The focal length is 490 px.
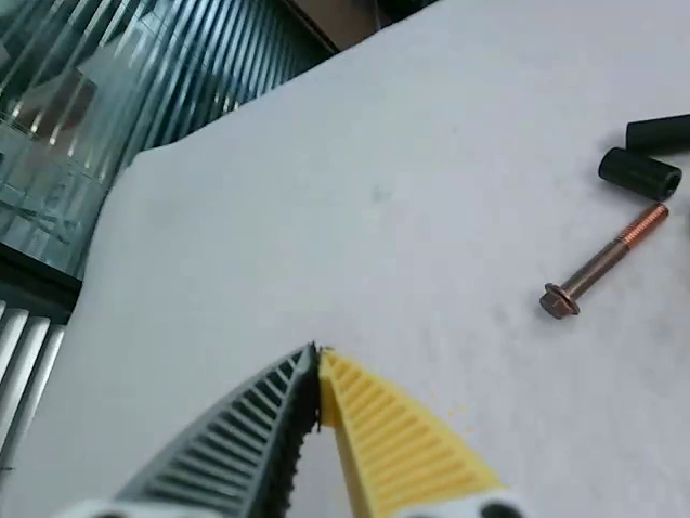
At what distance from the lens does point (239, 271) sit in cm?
38.8

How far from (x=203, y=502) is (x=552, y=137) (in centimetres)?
27.4

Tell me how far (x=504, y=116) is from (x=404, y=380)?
177 mm

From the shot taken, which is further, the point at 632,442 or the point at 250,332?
the point at 250,332

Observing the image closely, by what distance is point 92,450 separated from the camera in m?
0.387

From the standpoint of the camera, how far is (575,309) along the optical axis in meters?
0.230

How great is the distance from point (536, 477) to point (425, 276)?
12.0cm

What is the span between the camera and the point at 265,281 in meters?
0.366

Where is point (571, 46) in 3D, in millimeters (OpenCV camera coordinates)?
(141, -132, 306)

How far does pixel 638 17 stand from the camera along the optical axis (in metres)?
0.287

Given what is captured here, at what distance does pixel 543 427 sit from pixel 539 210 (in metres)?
0.114

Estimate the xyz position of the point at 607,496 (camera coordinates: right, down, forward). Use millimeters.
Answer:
(106, 97, 198)

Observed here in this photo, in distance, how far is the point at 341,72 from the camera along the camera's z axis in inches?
17.17

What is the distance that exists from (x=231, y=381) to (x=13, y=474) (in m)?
0.262

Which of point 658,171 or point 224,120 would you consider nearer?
point 658,171

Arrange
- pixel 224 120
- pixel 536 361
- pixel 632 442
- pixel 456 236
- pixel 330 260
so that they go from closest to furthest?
pixel 632 442, pixel 536 361, pixel 456 236, pixel 330 260, pixel 224 120

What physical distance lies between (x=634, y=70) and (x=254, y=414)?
28.5 cm

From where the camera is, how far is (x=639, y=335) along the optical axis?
218 millimetres

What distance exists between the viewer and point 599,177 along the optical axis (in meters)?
0.259

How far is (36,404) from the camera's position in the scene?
18.77 inches

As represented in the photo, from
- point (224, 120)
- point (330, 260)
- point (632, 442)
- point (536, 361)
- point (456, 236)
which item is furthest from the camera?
point (224, 120)

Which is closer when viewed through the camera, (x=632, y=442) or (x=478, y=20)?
(x=632, y=442)

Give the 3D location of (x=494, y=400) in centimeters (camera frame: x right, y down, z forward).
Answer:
(7.3, 6.9, 24.0)
